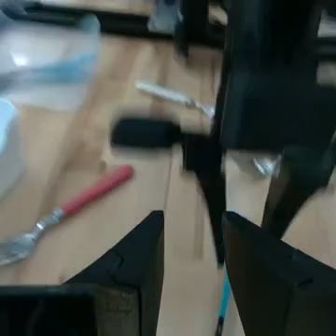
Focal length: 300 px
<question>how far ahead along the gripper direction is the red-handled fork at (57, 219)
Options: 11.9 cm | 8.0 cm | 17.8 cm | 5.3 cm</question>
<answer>17.8 cm</answer>
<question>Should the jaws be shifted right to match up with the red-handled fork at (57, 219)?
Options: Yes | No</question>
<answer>No</answer>
